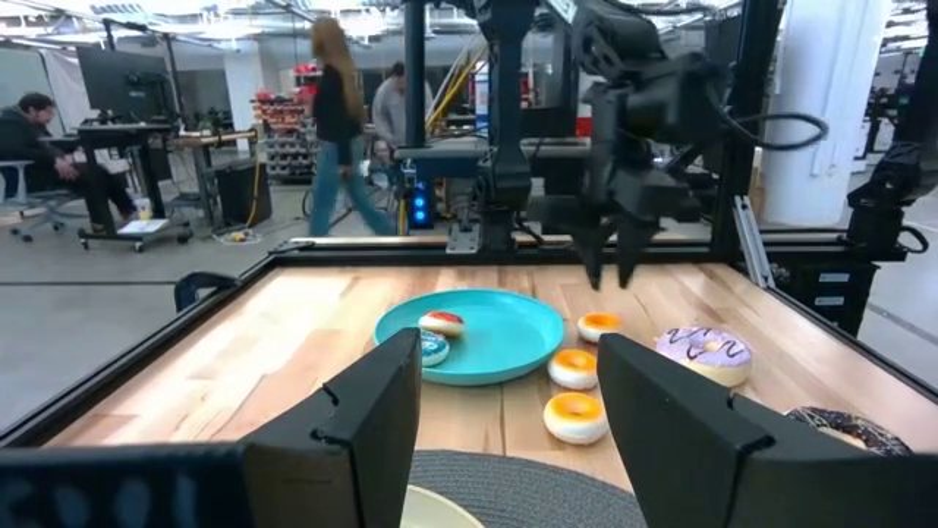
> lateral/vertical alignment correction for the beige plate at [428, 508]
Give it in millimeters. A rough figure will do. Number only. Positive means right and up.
(-36, -163)
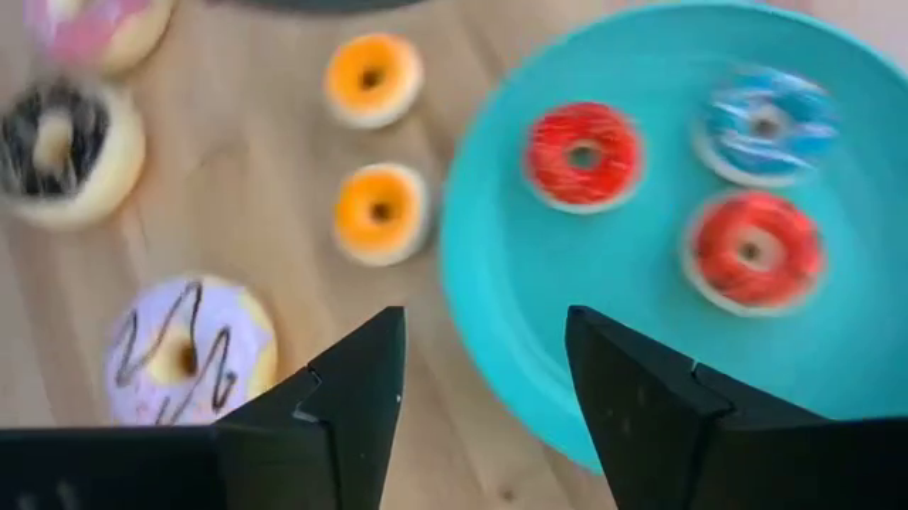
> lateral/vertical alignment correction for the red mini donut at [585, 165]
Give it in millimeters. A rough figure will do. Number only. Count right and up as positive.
(+46, +22)
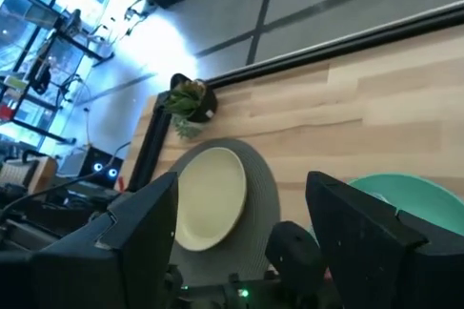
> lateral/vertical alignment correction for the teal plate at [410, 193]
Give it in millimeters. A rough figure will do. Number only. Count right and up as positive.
(+213, -134)
